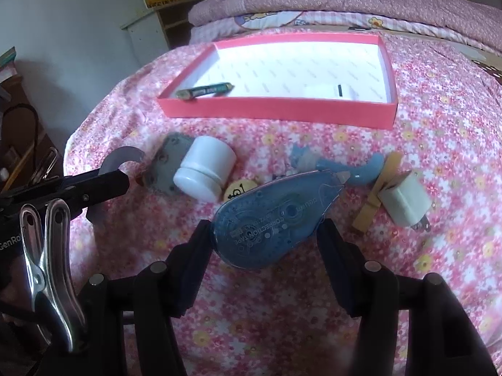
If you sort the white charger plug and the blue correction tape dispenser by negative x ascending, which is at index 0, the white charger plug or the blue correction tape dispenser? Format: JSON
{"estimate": "the white charger plug"}
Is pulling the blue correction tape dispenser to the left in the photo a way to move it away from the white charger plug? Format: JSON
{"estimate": "yes"}
